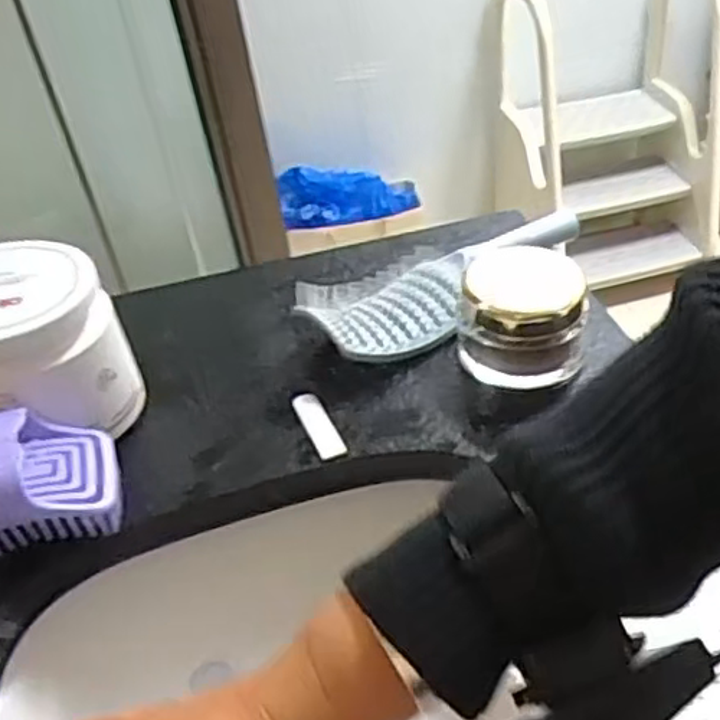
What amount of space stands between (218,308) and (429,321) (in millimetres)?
174

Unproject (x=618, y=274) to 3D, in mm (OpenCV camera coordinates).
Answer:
(635, -209, 2032)

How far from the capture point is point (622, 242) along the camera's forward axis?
6.727 ft

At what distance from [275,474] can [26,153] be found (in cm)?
125.2

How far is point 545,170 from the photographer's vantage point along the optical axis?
1999mm

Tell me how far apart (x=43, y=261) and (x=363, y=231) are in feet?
4.742

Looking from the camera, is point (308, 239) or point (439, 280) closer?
point (439, 280)

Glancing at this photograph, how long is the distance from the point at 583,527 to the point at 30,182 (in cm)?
157.8

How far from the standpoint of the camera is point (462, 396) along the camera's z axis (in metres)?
0.566

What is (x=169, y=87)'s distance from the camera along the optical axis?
1608 millimetres

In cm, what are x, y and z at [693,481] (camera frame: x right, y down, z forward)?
(10.2, 3.7, 24.5)

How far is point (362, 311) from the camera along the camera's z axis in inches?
23.76

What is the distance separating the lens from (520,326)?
538mm

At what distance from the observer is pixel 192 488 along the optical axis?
529mm

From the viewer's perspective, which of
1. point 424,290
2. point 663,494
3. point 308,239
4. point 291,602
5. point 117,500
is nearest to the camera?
point 663,494

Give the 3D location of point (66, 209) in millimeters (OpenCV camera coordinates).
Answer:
(-524, -267, 1729)

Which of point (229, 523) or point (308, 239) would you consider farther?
point (308, 239)

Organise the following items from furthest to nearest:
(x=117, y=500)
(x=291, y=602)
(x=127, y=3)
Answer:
(x=127, y=3)
(x=291, y=602)
(x=117, y=500)

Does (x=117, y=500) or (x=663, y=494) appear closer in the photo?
(x=663, y=494)

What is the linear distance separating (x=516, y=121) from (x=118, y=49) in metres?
0.964

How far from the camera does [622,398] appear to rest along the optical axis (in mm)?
257

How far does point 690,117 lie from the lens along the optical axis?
1887 mm

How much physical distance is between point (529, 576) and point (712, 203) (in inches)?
78.02
